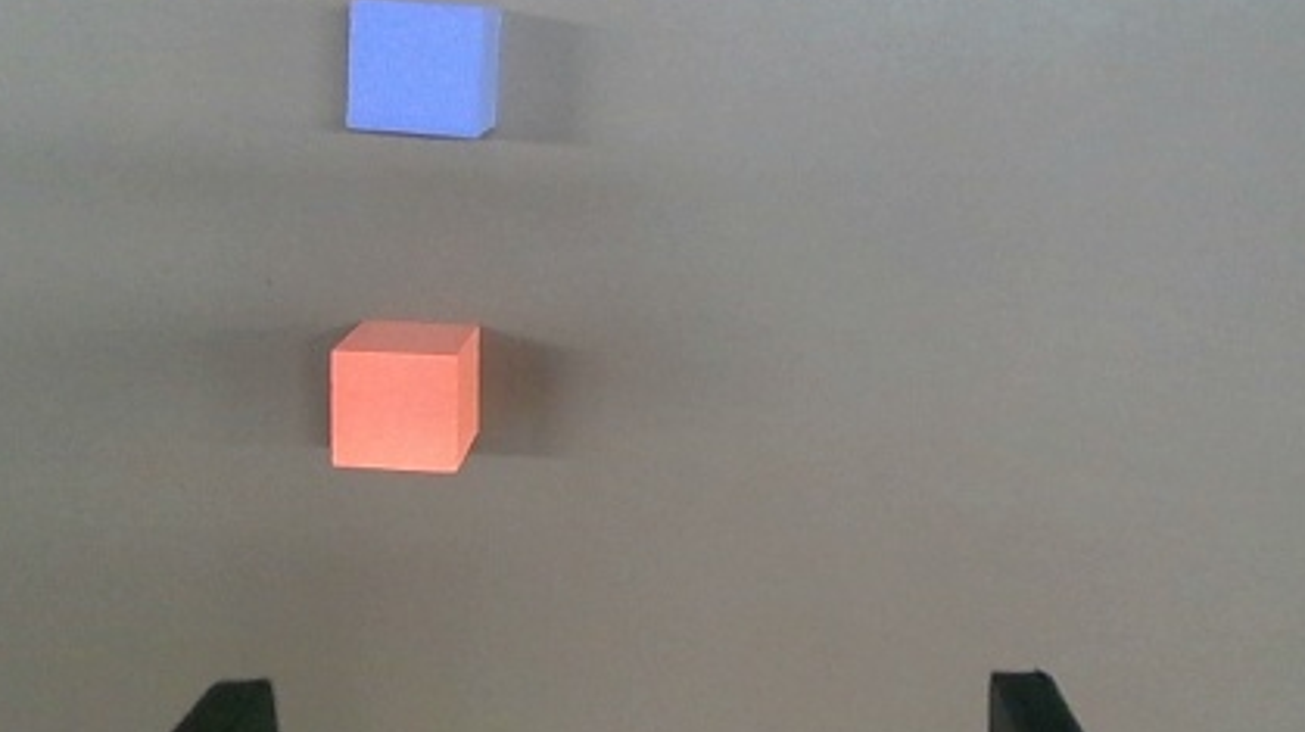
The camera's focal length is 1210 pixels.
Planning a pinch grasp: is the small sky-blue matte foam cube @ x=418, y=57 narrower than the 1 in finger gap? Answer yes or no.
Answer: no
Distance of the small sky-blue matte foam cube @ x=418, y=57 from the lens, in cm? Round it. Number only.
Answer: 55
